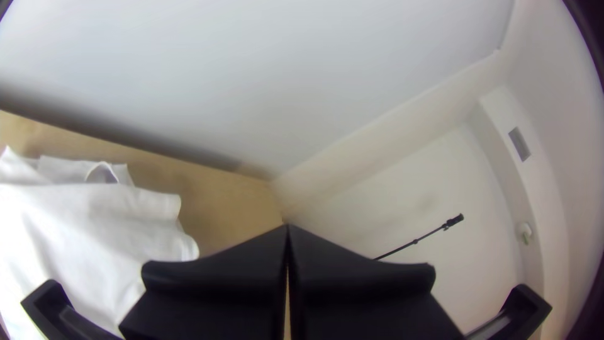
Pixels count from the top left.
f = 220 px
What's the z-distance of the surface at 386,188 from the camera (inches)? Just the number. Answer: 62.0
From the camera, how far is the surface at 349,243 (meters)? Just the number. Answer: 1.664
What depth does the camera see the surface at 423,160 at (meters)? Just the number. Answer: 1.454
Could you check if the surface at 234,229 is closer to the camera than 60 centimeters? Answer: Yes.
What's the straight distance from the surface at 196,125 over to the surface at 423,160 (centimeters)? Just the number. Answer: 160.8
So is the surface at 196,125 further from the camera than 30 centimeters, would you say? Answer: Yes.
